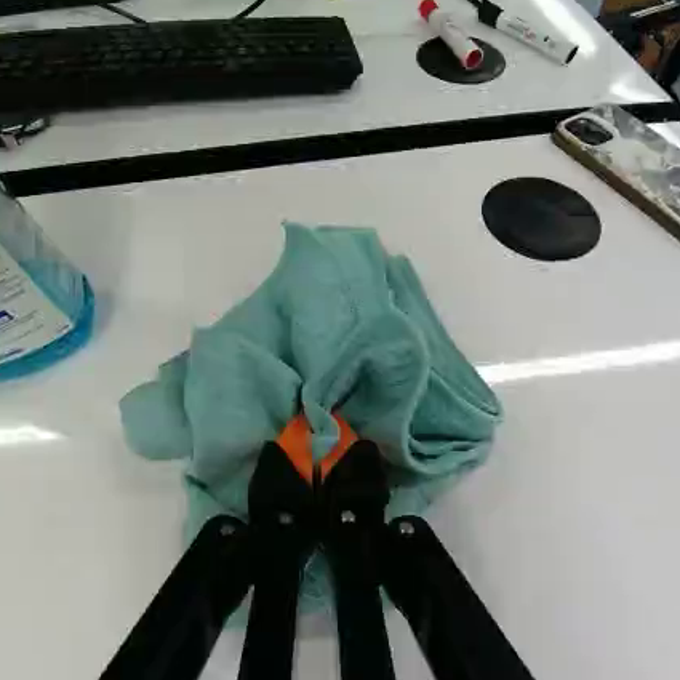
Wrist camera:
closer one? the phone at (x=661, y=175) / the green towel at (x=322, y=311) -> Looks like the green towel.
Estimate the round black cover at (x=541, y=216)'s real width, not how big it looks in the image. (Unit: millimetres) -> Looks like 91 mm.
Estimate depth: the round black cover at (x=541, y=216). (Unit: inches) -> Roughly 11.8 in.
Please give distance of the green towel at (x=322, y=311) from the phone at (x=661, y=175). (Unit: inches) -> Looks like 13.5 in.
